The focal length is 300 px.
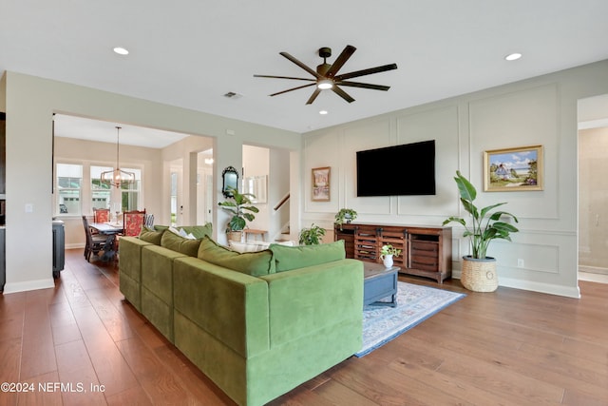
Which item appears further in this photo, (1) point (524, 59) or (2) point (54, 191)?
(2) point (54, 191)

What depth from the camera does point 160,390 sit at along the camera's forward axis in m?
1.86

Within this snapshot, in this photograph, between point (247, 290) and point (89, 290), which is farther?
point (89, 290)

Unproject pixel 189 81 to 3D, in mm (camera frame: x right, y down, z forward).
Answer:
(-1608, -1708, 4184)

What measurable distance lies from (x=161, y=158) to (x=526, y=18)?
31.0 feet

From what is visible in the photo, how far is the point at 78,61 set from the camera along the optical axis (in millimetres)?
3598

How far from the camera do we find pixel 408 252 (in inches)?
189

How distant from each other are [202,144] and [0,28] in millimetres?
4435

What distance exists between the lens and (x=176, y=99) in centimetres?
492

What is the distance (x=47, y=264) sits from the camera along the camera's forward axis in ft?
13.5

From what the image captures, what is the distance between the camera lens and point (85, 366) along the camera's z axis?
7.00 feet

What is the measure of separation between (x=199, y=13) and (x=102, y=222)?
681 centimetres

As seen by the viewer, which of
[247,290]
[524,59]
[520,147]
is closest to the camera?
[247,290]

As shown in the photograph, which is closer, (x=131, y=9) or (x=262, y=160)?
(x=131, y=9)

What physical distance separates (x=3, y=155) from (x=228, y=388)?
485 cm

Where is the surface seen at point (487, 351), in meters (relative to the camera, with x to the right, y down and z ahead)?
(1.48, 1.19, 2.40)

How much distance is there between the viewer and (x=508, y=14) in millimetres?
2689

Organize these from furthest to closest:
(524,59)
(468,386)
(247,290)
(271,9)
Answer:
1. (524,59)
2. (271,9)
3. (468,386)
4. (247,290)

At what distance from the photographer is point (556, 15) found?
270 centimetres

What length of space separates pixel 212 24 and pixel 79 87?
2817 mm

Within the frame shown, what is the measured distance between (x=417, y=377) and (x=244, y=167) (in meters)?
7.75

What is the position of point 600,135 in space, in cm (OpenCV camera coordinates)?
(516, -117, 518)

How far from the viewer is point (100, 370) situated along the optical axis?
209 cm
